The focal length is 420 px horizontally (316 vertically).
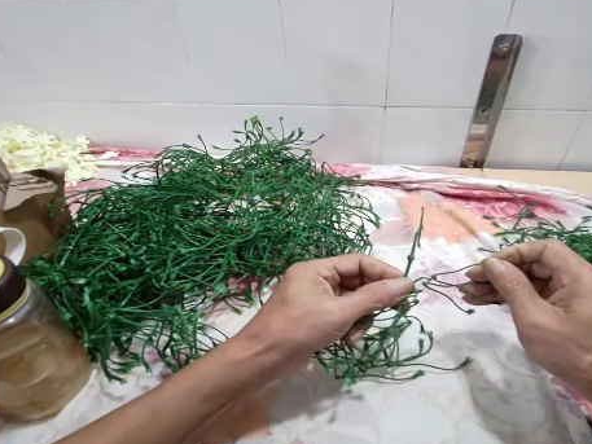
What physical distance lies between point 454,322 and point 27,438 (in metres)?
0.37

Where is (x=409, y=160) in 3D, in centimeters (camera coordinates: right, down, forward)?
(19.5, -13.9, 68.6)

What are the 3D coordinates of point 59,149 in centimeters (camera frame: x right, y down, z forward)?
(-38.9, -16.3, 72.9)

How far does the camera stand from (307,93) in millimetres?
624

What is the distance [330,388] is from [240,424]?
77mm

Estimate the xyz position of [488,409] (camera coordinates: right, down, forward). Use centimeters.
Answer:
(15.4, 19.5, 33.1)

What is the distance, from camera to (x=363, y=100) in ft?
2.03

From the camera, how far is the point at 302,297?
28.9 centimetres

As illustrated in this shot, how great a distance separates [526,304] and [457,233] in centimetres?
25.5

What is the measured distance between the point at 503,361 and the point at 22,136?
2.754ft

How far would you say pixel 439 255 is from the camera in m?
0.48

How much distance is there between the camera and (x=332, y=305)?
0.909 feet

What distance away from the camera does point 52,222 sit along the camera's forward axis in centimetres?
47.4

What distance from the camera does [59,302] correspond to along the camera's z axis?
14.23 inches

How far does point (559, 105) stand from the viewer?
0.57m

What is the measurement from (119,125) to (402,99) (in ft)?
1.59

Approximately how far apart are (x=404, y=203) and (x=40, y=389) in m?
0.46

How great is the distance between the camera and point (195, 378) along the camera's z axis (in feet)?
0.91
